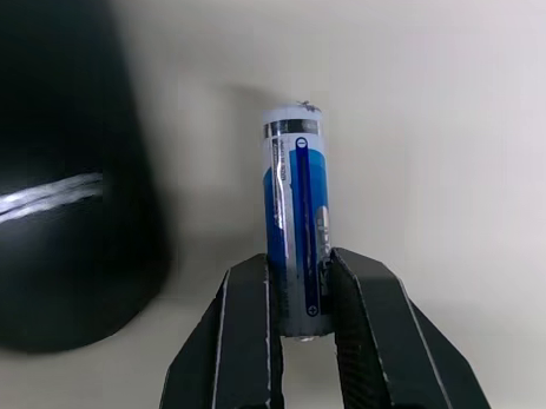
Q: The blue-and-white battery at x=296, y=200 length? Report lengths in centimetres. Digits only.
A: 4.6
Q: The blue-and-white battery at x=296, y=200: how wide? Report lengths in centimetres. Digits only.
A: 1.2
